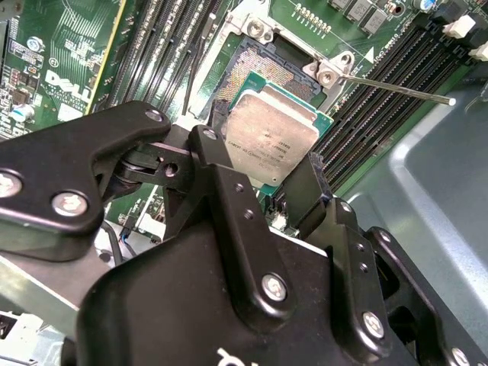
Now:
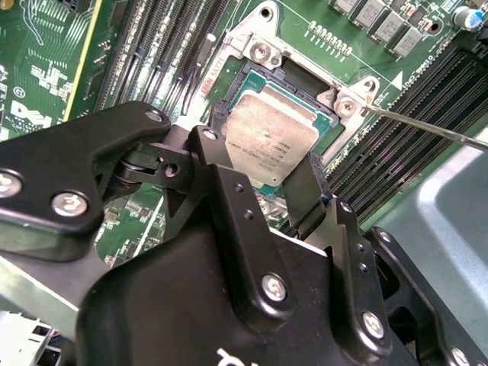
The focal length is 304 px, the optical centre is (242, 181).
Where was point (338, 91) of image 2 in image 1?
[319, 62]
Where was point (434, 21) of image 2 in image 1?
[397, 5]
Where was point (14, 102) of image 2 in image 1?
[48, 71]
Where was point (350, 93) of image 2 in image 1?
[330, 65]
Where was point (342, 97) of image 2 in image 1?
[323, 68]
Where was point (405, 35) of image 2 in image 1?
[372, 15]
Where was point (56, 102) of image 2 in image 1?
[84, 72]
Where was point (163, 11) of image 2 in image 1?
out of view
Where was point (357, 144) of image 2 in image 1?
[338, 111]
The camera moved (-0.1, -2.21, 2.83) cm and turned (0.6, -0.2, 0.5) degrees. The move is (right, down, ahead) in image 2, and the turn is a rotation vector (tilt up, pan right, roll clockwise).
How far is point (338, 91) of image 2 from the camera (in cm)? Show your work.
Same point in image 1: (319, 62)
Lens distortion: small
Corrected for the turn = (319, 62) rotated by (-0.6, 0.2, -0.5) degrees = (319, 65)
Disparity in y = 65 - 91 = -26 px
Pixels from centre = 65 - 181 = -116 px
Depth = (focal length · move down - pixels from centre · move ahead) / disparity = (304 · (-2.21) - (-116) · 2.83) / (-26) = (-671.84 - (-328.28)) / (-26) = -343.56 / (-26) = 13.2 cm
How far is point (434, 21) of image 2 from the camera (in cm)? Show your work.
Same point in image 1: (397, 5)
Lens distortion: small
Corrected for the turn = (397, 5) rotated by (-0.6, 0.2, -0.5) degrees = (396, 8)
Disparity in x = 396 - 434 = -38 px
Pixels from centre = 396 - 242 = 154 px
Depth = (focal length · move right - pixels from centre · move ahead) / disparity = (304 · (-0.1) - 154 · 2.83) / (-38) = (-30.4 - 435.82) / (-38) = -466.22 / (-38) = 12.3 cm
